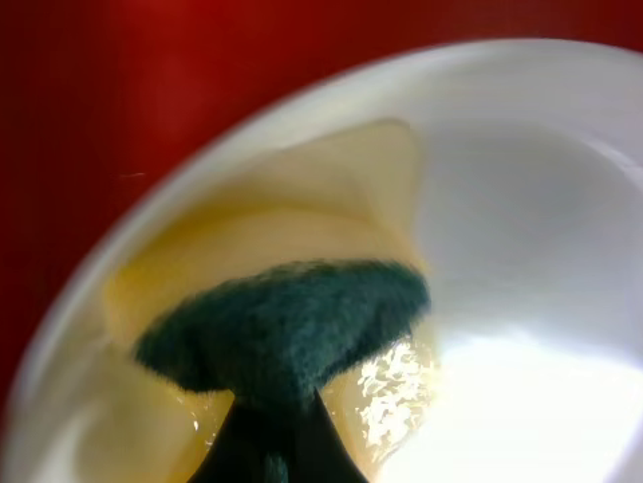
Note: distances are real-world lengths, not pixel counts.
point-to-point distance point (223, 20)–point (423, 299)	2.8 inches
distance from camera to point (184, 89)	3.0 inches
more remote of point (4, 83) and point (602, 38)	point (602, 38)
